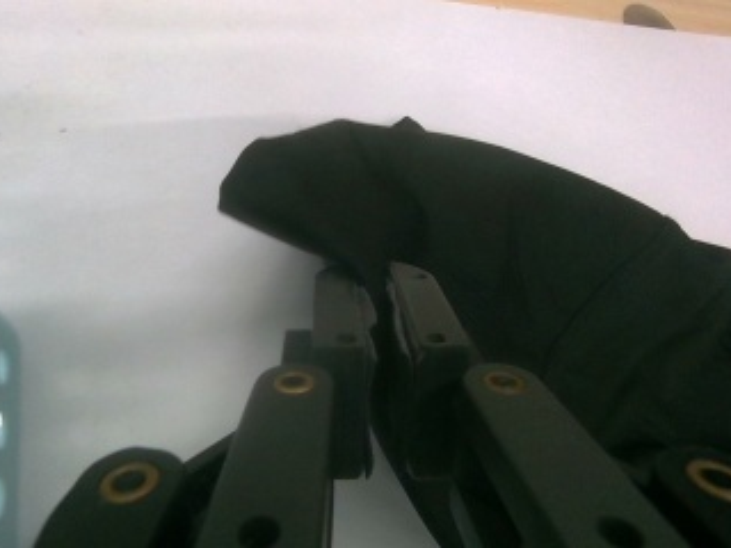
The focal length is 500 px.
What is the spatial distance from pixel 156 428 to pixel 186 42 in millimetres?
148

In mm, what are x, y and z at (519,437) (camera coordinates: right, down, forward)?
(19, 20, 63)

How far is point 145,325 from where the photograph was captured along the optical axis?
0.15 meters

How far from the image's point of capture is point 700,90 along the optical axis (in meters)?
0.31

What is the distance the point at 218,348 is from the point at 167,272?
0.100 feet

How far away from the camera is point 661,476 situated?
61mm

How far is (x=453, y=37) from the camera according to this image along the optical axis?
0.820 ft

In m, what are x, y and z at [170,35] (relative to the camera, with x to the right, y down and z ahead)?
(-0.078, -0.095, 0.191)

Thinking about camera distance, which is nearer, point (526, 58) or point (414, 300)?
point (414, 300)

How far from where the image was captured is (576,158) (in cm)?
25.3

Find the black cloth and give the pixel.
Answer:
(544, 263)

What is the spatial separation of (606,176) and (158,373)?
227 mm

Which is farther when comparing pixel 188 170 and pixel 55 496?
pixel 188 170

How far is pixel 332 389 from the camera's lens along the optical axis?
0.07m

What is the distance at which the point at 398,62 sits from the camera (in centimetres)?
23.1

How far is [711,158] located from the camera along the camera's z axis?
293 mm

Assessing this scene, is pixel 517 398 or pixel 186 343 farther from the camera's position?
pixel 186 343
